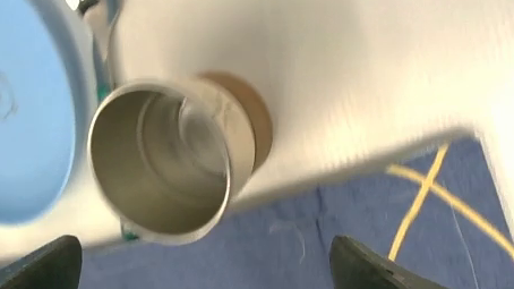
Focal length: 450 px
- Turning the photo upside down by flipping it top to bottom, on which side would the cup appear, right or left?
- Left.
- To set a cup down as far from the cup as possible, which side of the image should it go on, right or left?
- Right.
